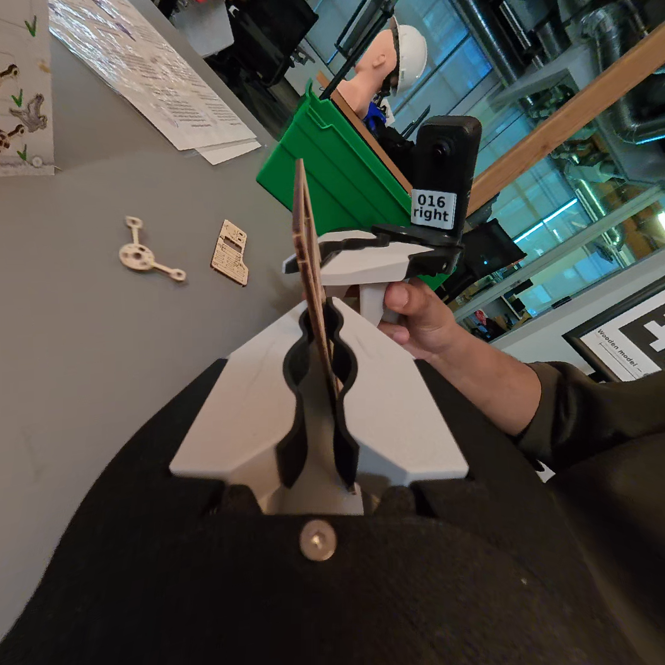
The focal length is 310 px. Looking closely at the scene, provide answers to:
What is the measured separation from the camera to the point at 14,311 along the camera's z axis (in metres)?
0.114

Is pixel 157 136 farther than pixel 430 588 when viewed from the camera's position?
Yes

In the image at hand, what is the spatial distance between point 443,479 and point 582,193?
6.367 metres

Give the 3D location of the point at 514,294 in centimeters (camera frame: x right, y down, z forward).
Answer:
(260.0, -55.6, 455.0)

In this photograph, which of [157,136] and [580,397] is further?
[580,397]

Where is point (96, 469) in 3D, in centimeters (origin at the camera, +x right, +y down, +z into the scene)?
(-8.3, 4.8, 10.7)

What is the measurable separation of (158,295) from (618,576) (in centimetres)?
37.5

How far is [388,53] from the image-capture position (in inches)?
51.05

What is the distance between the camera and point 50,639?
0.138ft

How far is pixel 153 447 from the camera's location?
6.8 centimetres

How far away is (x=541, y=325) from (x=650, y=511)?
300.2cm

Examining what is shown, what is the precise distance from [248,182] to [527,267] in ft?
13.459

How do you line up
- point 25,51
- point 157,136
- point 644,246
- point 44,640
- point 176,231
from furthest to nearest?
point 644,246 > point 157,136 > point 176,231 > point 25,51 > point 44,640

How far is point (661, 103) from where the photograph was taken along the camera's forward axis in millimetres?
2750

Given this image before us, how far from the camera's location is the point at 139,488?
0.197ft

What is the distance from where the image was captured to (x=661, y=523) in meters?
0.237

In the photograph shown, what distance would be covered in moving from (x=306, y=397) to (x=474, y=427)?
147 millimetres

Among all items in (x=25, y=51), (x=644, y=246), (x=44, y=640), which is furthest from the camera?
(x=644, y=246)

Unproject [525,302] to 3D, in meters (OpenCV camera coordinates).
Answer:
(2.726, -0.434, 4.491)

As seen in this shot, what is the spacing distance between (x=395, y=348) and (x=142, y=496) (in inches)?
2.94

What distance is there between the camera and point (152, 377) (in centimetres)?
14.0

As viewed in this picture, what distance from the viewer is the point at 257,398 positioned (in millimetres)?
80

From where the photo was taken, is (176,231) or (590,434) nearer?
(176,231)
